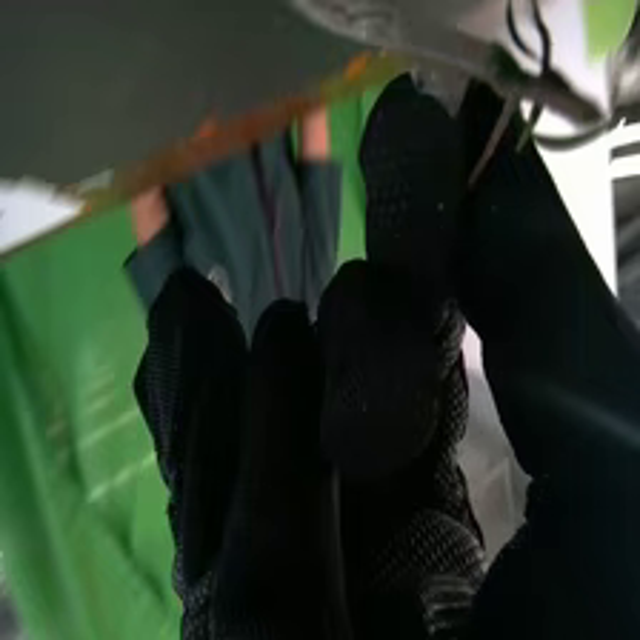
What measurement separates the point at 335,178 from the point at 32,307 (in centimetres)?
106.0

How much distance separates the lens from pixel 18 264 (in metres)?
1.07

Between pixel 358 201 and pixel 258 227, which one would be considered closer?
pixel 258 227

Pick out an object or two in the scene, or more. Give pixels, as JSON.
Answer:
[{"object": "sprig", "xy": [495, 141]}]

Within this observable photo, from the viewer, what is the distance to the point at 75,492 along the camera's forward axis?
1164 millimetres

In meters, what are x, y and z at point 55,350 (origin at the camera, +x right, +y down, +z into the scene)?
(-0.935, 0.063, 1.118)

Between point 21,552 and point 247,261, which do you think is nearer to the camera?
point 247,261

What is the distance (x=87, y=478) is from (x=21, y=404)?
0.809 feet

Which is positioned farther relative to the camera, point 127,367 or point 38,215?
point 127,367

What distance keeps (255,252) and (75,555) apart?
1.01 m

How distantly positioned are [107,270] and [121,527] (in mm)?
554

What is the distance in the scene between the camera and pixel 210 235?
30.67 inches

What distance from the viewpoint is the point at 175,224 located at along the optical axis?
2.543ft

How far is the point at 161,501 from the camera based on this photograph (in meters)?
1.28

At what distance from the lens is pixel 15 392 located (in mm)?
1086

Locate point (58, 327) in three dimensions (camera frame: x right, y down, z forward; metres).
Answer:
(-0.924, 0.018, 1.117)

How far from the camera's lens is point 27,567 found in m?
1.13

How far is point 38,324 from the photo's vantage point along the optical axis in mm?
1098
